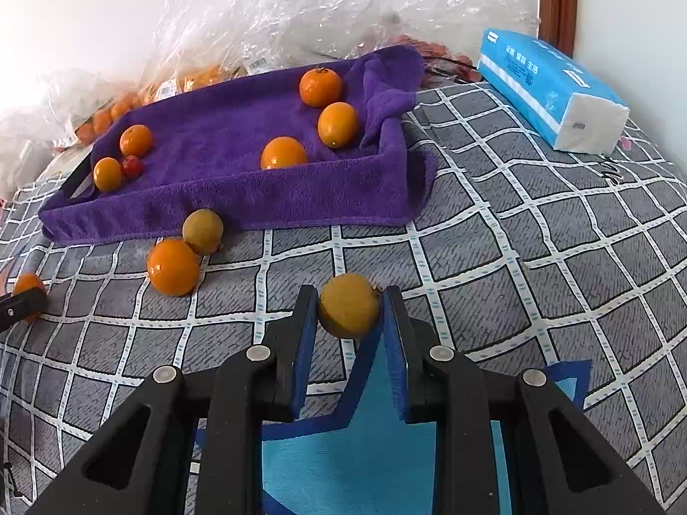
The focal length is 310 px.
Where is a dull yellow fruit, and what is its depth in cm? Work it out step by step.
Pixel: (349, 305)
Endpoints: (349, 273), (349, 339)
Size in the image = 339 - 273 = 66 px
Physical size ≈ 2.5 cm
Depth = focal length × physical size / size in the image = 310 × 2.5 / 66 = 11.7 cm
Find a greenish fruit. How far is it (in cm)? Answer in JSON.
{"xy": [203, 231], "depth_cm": 16.7}
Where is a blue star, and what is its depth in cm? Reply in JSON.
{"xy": [344, 452], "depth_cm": 9.1}
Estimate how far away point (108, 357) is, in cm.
12.4
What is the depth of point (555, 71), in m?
0.187
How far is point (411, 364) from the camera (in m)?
0.074
